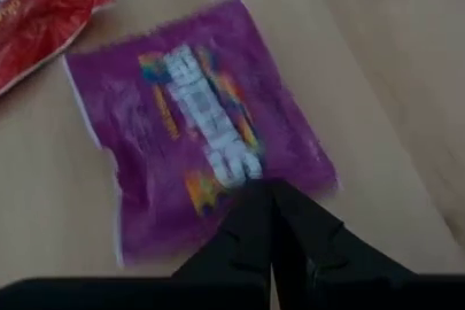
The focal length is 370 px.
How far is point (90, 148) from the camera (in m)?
0.133
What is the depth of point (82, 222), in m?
0.122
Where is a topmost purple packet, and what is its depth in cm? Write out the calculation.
Pixel: (192, 111)
Edge pixels: (114, 157), (289, 94)
Apparent size = √((289 − 114)² + (157 − 94)²) = 186 px
Actual size ≈ 6.2 cm
Depth = focal length × actual size ÷ apparent size = 370 × 6.2 ÷ 186 = 12.3 cm
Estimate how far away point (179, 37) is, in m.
0.139
